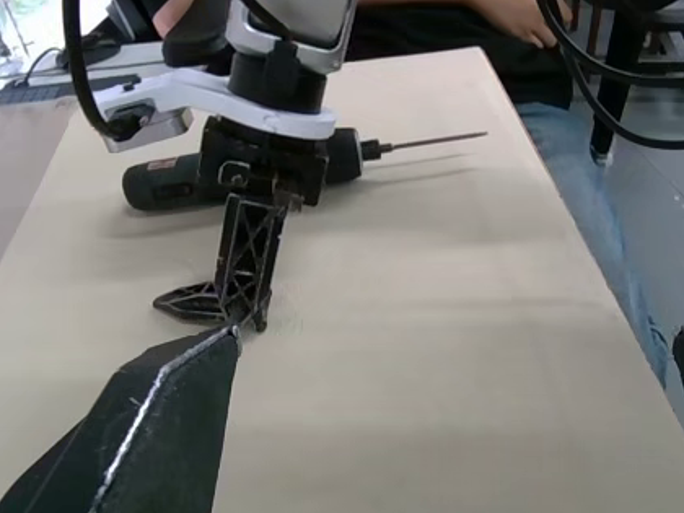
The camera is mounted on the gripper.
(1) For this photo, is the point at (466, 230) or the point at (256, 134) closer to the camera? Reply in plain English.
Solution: The point at (256, 134) is closer to the camera.
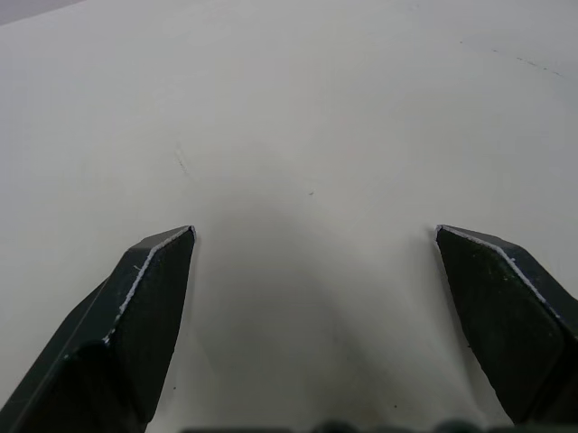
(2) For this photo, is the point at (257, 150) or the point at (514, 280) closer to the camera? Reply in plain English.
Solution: The point at (514, 280) is closer to the camera.
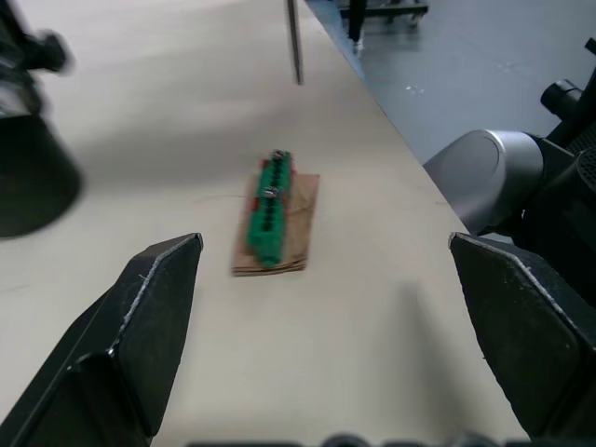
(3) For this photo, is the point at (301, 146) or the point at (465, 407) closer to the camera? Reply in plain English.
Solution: The point at (465, 407) is closer to the camera.
